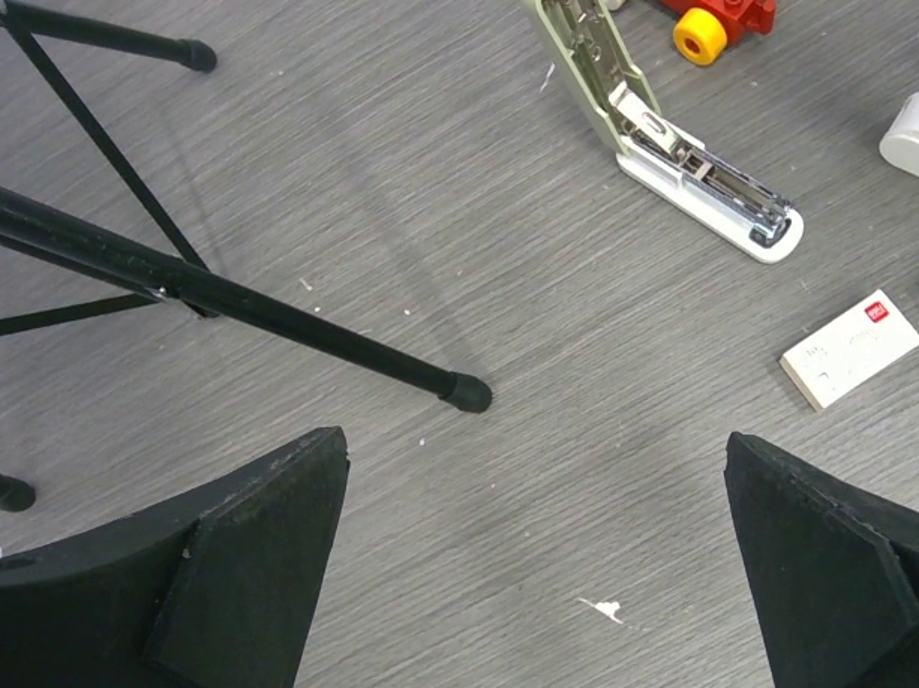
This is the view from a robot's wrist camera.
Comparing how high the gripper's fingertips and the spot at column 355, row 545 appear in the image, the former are higher.
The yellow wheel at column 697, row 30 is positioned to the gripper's right.
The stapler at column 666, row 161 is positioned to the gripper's right.
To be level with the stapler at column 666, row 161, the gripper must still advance 20 centimeters.
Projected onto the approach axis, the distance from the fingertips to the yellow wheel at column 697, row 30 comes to 26 centimeters.
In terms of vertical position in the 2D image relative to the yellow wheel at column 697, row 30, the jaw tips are further down.
